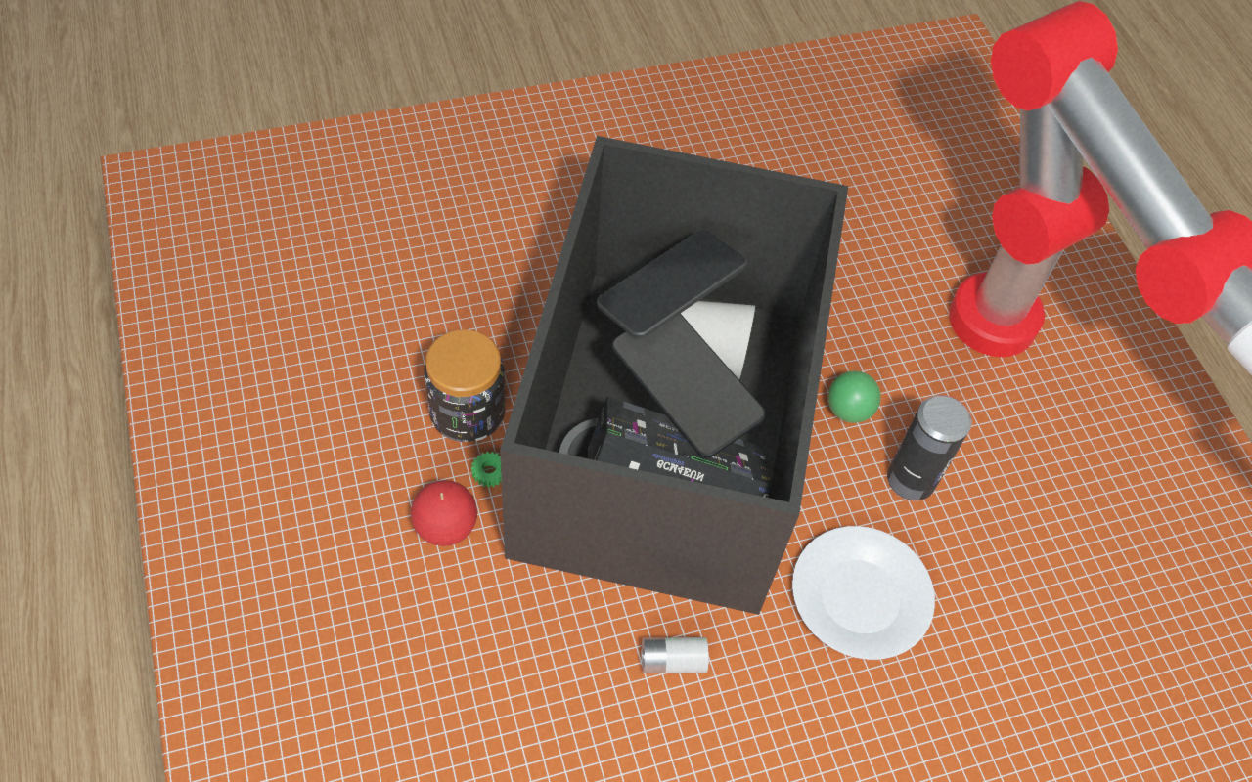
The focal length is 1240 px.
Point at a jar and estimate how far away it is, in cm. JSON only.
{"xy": [465, 385], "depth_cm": 123.3}
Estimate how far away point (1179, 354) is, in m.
1.44
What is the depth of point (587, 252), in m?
1.32
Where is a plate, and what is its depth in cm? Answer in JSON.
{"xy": [864, 592], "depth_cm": 124.9}
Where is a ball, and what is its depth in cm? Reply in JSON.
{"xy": [854, 397], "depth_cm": 131.8}
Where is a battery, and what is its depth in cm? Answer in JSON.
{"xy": [674, 655], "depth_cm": 117.2}
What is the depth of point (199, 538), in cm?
123.9
